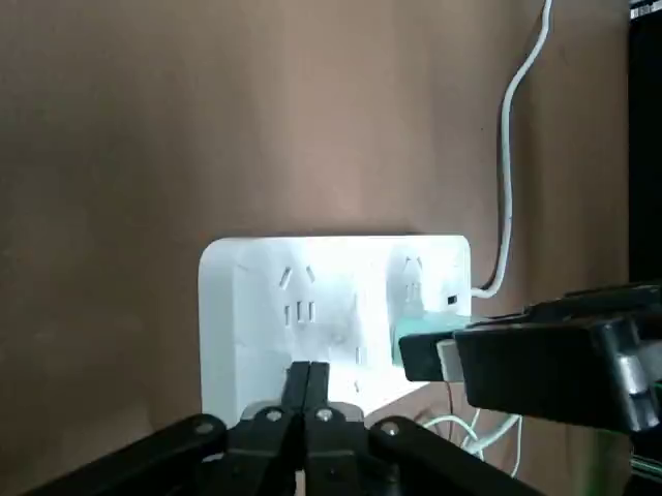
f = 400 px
**Question:** How far off is point (131, 143) from the power strip at (248, 301)?
**Answer:** Going straight from the power strip at (248, 301) to point (131, 143) covers 0.069 m.

**Question:** From this vantage point, how far off is point (230, 21)?
**Answer:** The camera is separated from point (230, 21) by 0.168 m.

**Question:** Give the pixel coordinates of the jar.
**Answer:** I don't see the jar anywhere in the frame.

**Question:** distance camera point (395, 389)
**Answer:** The distance from the camera to point (395, 389) is 0.206 m.

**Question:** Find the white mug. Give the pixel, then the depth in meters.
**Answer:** The camera can't see the white mug from here.

